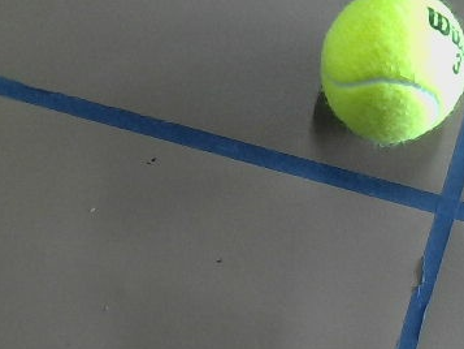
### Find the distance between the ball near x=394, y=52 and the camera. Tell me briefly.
The ball near x=394, y=52 has a depth from the camera of 25.4 cm.

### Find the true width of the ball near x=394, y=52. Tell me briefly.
The ball near x=394, y=52 measures 6.6 cm across.

